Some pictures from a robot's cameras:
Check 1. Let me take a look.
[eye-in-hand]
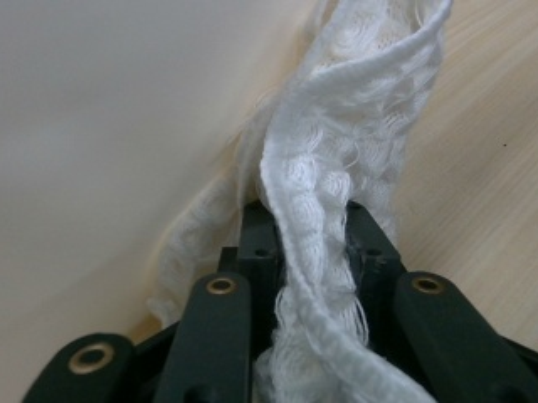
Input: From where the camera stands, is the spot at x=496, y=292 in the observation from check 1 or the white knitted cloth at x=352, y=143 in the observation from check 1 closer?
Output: The white knitted cloth at x=352, y=143 in the observation from check 1 is closer to the camera.
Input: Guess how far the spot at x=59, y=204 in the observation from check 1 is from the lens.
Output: Its depth is about 18.8 centimetres.
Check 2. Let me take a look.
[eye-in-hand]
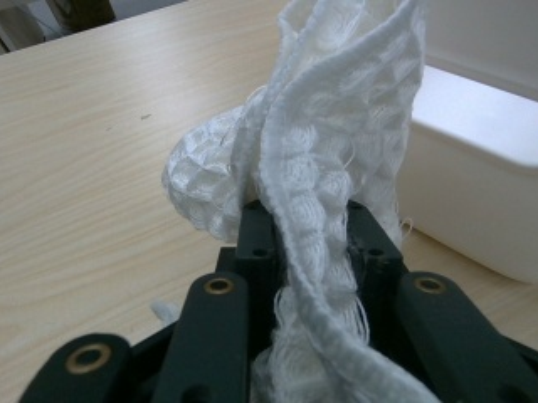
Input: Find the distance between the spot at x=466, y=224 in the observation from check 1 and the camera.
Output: 15.5 centimetres or so.
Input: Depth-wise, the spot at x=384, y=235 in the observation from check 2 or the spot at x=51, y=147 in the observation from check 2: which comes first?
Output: Going with the spot at x=384, y=235 in the observation from check 2.
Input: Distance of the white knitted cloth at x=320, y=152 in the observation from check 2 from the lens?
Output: 10.1 centimetres.
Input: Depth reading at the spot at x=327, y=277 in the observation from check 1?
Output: That's 8.0 centimetres.
